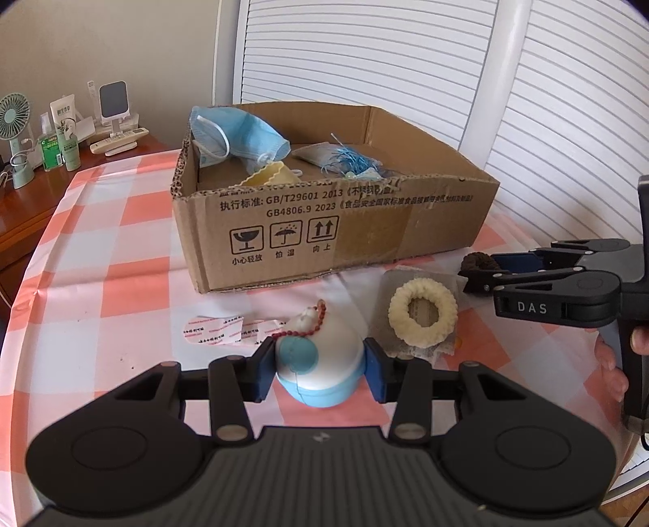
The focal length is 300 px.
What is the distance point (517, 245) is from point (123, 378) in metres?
0.393

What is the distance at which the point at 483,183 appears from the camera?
215 millimetres

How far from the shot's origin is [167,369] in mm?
86

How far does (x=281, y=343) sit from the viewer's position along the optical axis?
0.129 m

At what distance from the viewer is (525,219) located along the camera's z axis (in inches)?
15.67

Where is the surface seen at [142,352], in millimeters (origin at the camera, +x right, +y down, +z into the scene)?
(-112, 50, 162)

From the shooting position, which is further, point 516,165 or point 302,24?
point 302,24

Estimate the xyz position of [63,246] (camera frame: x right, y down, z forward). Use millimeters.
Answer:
(-244, -25, 209)

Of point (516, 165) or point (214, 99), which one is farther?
point (214, 99)

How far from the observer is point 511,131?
35.4 cm

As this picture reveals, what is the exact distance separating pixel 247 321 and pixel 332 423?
0.084m

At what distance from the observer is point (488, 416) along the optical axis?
0.193 ft

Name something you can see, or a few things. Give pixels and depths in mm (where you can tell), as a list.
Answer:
- small fan (14, 138)
- blue face mask (235, 135)
- side cabinet (25, 215)
- cardboard box (324, 226): 194 mm
- cream scrunchie (422, 324): 174 mm

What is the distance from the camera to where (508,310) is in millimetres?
163

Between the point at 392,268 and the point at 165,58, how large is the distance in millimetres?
896

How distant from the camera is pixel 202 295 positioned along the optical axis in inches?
7.92

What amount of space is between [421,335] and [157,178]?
33.3 cm

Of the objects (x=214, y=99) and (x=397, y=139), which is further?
(x=214, y=99)
